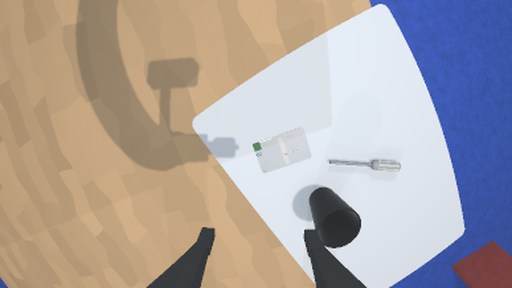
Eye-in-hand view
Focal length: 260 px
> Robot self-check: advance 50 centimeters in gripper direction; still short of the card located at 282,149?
No
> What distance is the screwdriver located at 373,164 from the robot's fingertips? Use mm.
324 millimeters
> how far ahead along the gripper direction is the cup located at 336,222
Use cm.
22.4 centimeters
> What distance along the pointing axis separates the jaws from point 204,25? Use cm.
25.3 centimeters
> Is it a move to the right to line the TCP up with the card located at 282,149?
Yes
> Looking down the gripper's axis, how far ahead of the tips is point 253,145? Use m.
0.259 meters
